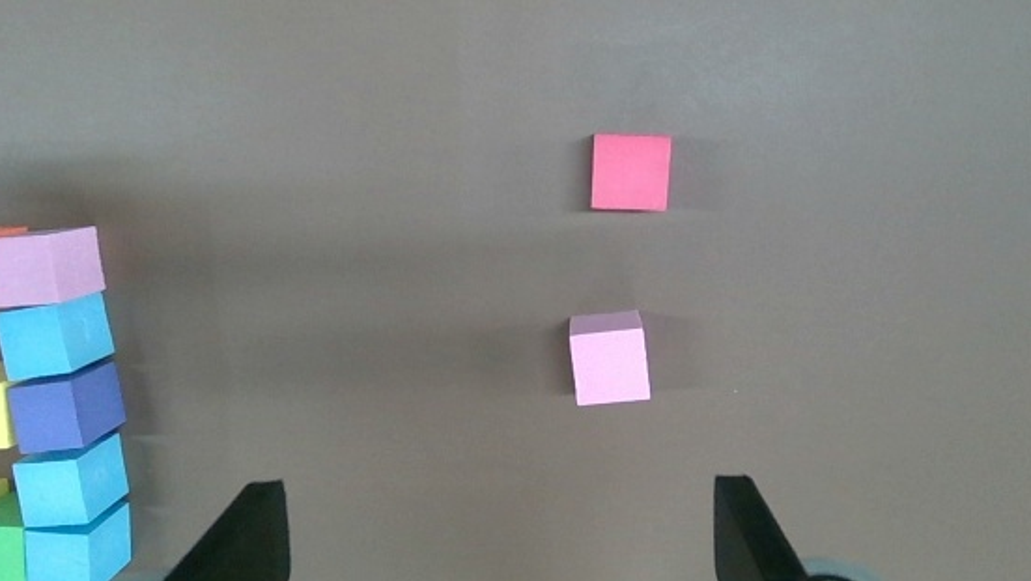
What would you say the width of the pink cube at pixel [609, 359] is? Tell me briefly. -> Around 5.9 cm across.
need distance the light blue block at pixel [49, 340] to the pink cube at pixel [609, 359]
Answer in a sentence. -> I get 48.2 cm.
